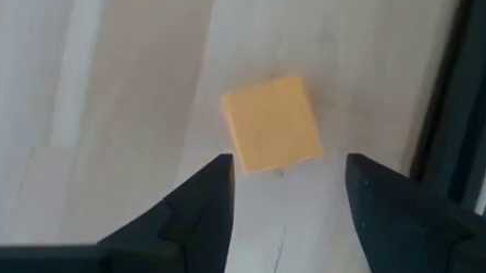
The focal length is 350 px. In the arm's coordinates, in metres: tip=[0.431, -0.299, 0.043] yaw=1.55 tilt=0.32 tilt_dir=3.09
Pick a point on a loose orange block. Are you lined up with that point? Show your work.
Loose orange block: at (271, 124)
Spot straight below the gripper: (280, 166)
Offset right in the image: about -0.003 m
Offset up in the image: about 0.015 m
Image right, in the arm's axes = (cos(yaw), sin(yaw)) = (cos(1.55), sin(1.55)) = (0.021, 1.000)
Image up, in the arm's axes = (-sin(yaw), cos(yaw)) = (-1.000, 0.021)
Move = offset right * image right + offset up * image up = -0.003 * (0.021, 1.000) + 0.015 * (-1.000, 0.021) = (-0.015, -0.003) m
New position = tip + move = (0.431, -0.299) + (-0.015, -0.003) = (0.416, -0.302) m
Distance to move = sqrt((-0.015)^2 + (-0.003)^2) = 0.015 m
Lined up (within 0.02 m)? 0.015 < 0.02, so yes
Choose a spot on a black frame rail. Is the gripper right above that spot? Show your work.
Black frame rail: at (458, 84)
Spot straight below the gripper: (280, 166)
Offset right in the image: about 0.072 m
Offset up in the image: about 0.030 m
Image right, in the arm's axes = (cos(yaw), sin(yaw)) = (cos(1.55), sin(1.55)) = (0.021, 1.000)
Image up, in the arm's axes = (-sin(yaw), cos(yaw)) = (-1.000, 0.021)
Move = offset right * image right + offset up * image up = 0.072 * (0.021, 1.000) + 0.030 * (-1.000, 0.021) = (-0.028, 0.073) m
New position = tip + move = (0.431, -0.299) + (-0.028, 0.073) = (0.403, -0.226) m
Distance to move = sqrt((-0.028)^2 + 0.073^2) = 0.078 m
Lined up (within 0.02 m)? 0.078 >= 0.02, so no
